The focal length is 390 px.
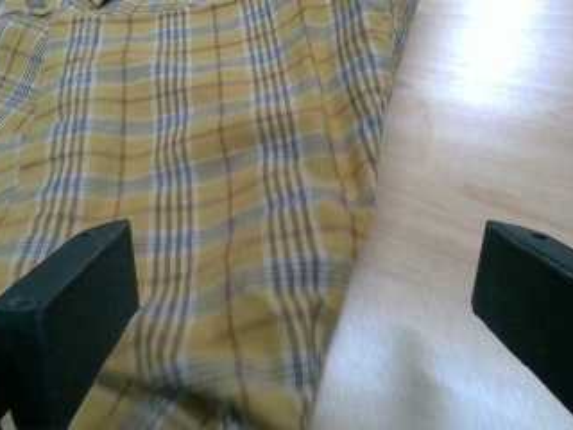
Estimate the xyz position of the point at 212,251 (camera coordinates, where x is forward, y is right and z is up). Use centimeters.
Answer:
(14.0, -2.7, -1.3)

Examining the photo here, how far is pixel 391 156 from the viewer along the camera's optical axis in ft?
0.562

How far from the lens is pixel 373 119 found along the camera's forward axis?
15.2cm

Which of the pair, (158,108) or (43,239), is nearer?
(43,239)

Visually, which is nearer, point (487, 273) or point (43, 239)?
point (487, 273)

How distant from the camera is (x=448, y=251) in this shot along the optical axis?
0.147 meters

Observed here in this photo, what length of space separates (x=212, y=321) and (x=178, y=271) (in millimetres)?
31

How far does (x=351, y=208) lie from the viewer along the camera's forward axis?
5.46 inches

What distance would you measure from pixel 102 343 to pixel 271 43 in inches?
6.27

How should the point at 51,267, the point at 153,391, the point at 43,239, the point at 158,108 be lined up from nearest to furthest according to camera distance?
the point at 51,267
the point at 153,391
the point at 43,239
the point at 158,108

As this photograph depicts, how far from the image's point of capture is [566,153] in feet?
0.549

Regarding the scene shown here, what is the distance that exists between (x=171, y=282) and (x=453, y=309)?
99 millimetres

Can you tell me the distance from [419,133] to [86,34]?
0.585 feet

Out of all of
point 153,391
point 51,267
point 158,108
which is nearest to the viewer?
point 51,267

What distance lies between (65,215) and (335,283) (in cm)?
10.7

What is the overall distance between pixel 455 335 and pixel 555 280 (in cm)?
6.6

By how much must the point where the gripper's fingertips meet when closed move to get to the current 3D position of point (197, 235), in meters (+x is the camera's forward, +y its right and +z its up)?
(0.034, -0.038, -0.001)

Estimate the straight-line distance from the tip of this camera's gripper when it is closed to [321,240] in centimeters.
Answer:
1.5

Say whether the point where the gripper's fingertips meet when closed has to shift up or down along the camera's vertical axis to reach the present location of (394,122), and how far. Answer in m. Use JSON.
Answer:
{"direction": "up", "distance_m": 0.049}

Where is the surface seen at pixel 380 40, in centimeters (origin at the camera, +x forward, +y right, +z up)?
(16.4, 3.9, 7.3)

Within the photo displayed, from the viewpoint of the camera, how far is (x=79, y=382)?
6.9 cm

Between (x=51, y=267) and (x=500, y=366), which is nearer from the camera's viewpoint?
(x=51, y=267)

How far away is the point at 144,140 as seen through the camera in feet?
0.565

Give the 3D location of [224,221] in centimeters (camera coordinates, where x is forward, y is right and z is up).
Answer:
(14.7, -2.4, -0.2)

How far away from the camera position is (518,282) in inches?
3.25

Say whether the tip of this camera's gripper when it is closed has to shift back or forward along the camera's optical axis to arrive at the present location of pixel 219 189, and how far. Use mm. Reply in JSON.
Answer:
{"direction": "forward", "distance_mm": 43}

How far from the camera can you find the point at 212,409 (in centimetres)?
11.4
